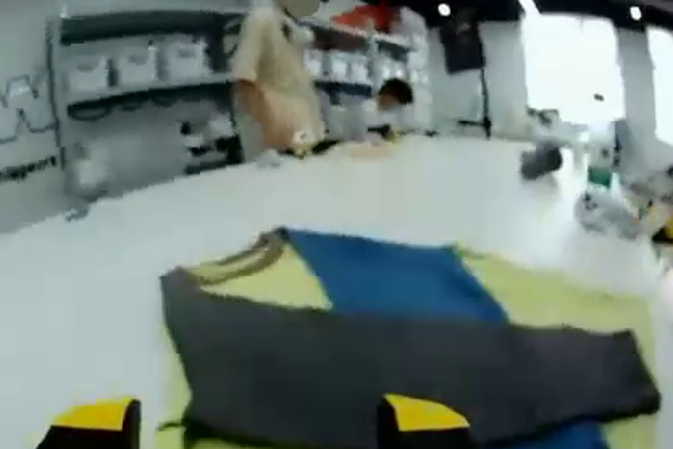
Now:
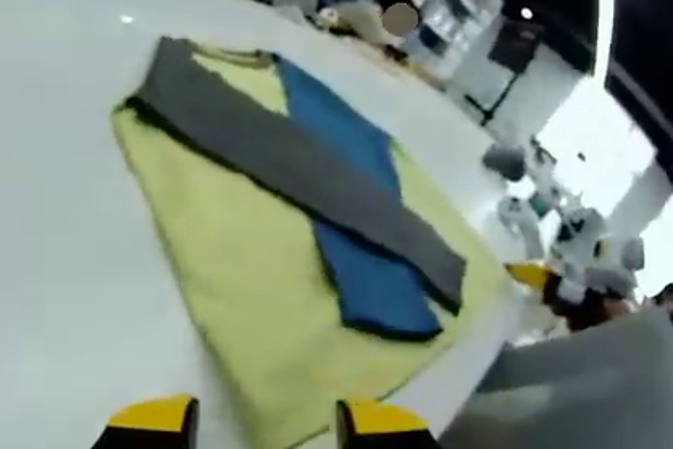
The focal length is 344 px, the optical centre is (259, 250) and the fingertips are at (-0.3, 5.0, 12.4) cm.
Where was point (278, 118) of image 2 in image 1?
[328, 318]
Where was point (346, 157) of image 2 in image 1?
[423, 317]
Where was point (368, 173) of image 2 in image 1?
[456, 316]
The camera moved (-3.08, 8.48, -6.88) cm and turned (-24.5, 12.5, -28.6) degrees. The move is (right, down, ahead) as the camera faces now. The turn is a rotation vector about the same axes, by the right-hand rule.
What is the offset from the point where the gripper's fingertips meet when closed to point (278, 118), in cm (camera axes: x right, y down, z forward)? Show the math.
Match in image 1: (328, 318)
Lens distortion: too large to triangulate
Estimated depth ≈ 31.5 cm
Right of the camera ≈ 1.8 cm
Down from the camera ≈ -12.7 cm
Offset = (right, down, depth) - fingertips = (1.8, -12.7, 31.5) - (-0.3, 5.0, 12.4) = (2.1, -17.7, 19.1) cm
Between the fingers? no
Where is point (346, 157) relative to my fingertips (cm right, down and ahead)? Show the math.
Match in image 1: (423, 317)
Lens distortion: too large to triangulate
Estimated depth ≈ 32.2 cm
Right of the camera ≈ 8.5 cm
Down from the camera ≈ -9.2 cm
Offset = (right, down, depth) - fingertips = (8.5, -9.2, 32.2) - (-0.3, 5.0, 12.4) = (8.8, -14.2, 19.8) cm
Between the fingers? no
